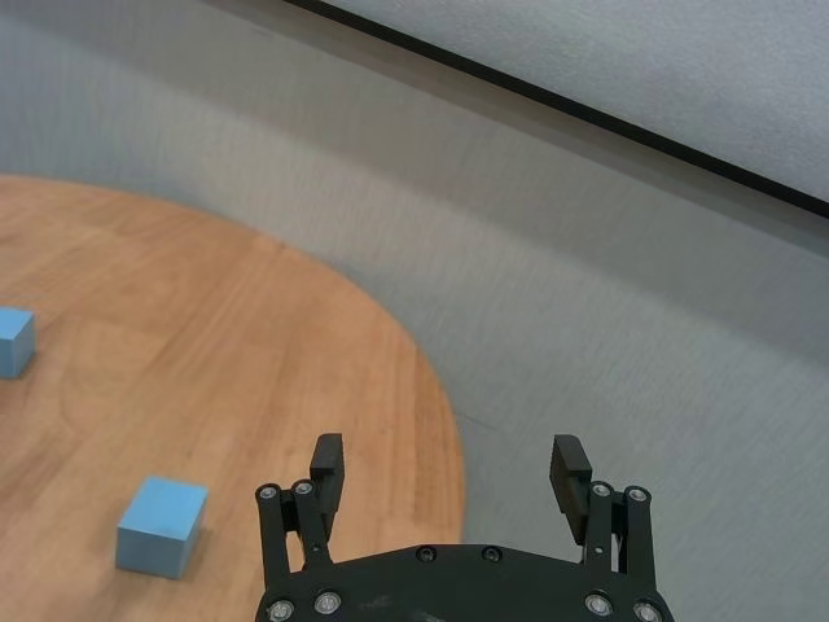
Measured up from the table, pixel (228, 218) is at 0.0 cm.
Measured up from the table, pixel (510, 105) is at 22.2 cm.
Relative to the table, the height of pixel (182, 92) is 11.6 cm.
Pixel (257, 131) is 10.7 cm above the table.
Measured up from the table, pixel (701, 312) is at 11.1 cm.
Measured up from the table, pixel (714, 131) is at 26.3 cm.
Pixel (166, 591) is 0.0 cm above the table.
